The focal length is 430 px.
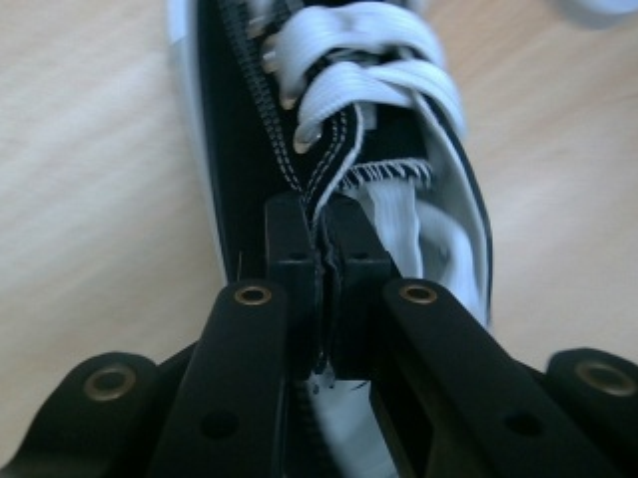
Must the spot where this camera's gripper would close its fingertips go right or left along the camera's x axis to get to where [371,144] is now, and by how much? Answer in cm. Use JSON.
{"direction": "right", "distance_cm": 2.0}

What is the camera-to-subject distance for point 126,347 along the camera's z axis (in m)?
0.163

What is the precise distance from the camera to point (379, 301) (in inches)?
3.21

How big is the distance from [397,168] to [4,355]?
0.160 m

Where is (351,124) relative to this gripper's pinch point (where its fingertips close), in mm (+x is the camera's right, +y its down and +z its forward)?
(14, -28, 15)

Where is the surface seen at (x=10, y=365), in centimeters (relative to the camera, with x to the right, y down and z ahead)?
(-11.9, 4.9, 15.6)

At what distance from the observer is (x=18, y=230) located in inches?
6.27

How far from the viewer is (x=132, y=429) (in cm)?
5.2

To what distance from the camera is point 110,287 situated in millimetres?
163

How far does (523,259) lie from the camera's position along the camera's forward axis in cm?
19.1

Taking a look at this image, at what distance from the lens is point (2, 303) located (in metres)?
0.157

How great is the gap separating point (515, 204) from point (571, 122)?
1.78 inches

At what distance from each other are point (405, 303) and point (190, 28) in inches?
5.35

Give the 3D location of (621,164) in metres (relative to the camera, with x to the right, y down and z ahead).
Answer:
(0.131, -0.033, 0.201)

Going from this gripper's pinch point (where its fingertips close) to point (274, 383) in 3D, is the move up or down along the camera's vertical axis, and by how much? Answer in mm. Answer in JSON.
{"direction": "down", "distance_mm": 24}

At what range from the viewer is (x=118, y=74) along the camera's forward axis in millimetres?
169

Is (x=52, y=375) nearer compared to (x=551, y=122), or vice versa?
(x=52, y=375)

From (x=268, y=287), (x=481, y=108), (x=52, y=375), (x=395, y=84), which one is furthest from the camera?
(x=481, y=108)

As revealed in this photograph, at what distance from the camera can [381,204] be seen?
12.7 centimetres

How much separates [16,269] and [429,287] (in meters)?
0.158

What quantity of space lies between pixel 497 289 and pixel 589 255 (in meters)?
0.044

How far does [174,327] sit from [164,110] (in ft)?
0.288

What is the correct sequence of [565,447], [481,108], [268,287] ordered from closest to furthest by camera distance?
[565,447], [268,287], [481,108]

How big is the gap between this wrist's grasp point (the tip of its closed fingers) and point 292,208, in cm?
0.5

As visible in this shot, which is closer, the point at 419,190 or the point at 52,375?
the point at 419,190

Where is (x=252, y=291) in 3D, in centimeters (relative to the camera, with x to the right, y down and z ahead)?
(-1.3, 1.0, 8.0)

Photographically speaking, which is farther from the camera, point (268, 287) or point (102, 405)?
point (268, 287)
